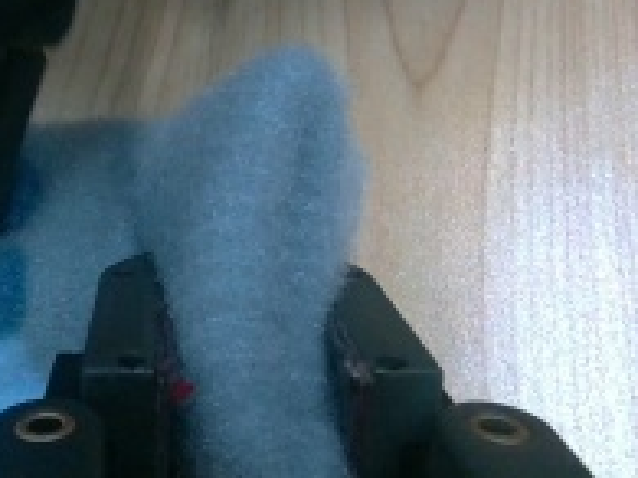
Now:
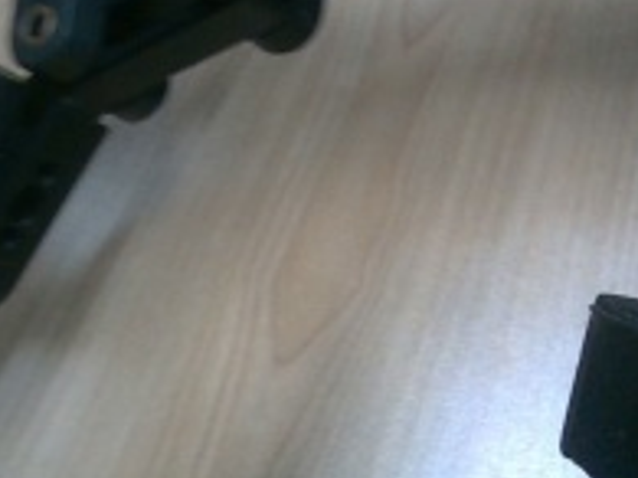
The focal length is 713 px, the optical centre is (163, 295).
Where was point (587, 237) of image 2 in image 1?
out of view
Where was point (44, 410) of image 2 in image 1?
out of view
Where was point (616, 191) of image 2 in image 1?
out of view
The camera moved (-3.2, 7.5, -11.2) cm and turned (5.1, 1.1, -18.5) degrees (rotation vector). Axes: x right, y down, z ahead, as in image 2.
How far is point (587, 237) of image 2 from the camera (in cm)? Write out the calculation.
In image 1: out of view, so can't triangulate
Estimated depth ≈ 20.2 cm
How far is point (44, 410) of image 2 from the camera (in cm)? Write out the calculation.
In image 1: out of view, so can't triangulate
Estimated depth ≈ 18.3 cm
